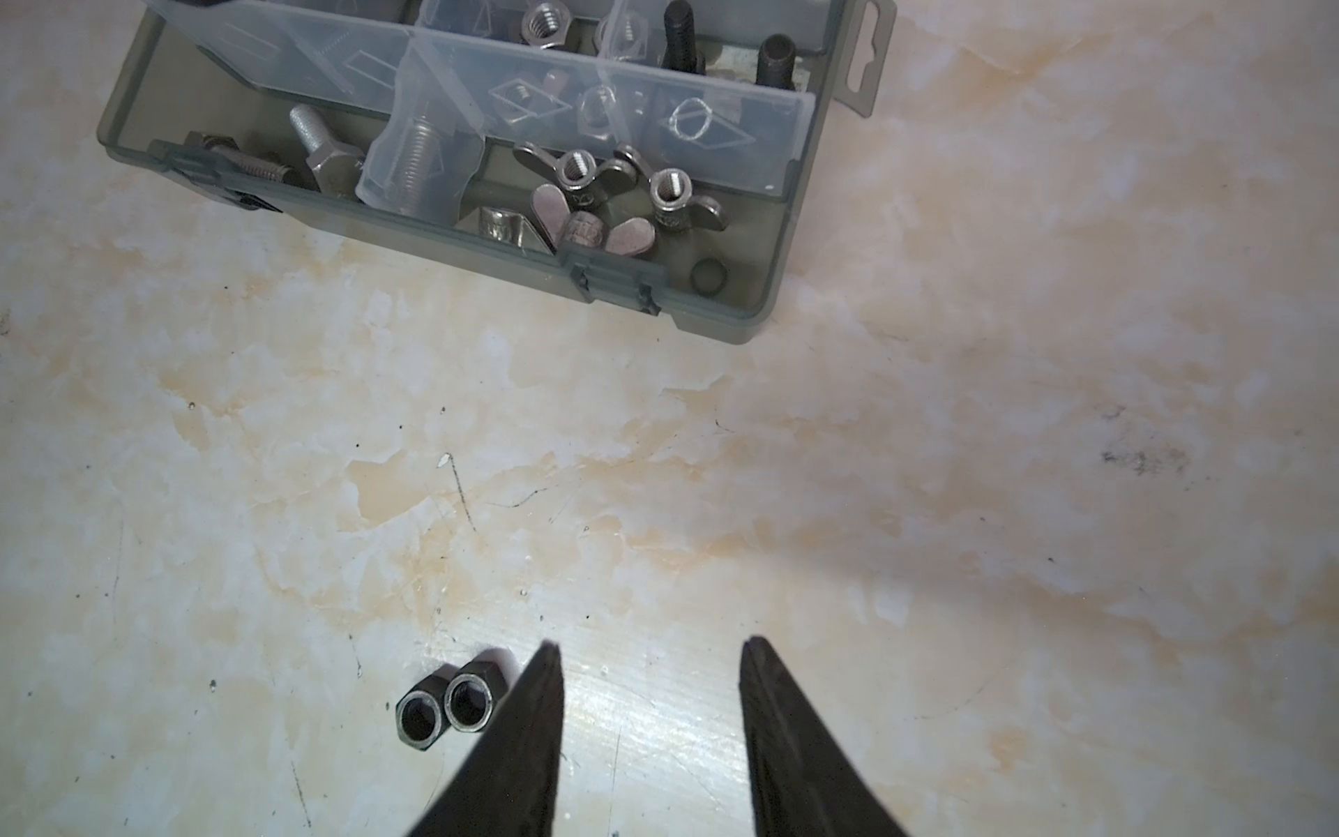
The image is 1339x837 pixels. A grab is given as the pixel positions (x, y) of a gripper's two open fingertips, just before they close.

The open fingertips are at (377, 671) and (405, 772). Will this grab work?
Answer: No

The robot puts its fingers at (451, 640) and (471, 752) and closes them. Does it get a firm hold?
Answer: Yes

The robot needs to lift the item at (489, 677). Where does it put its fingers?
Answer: [[451, 637], [467, 764]]

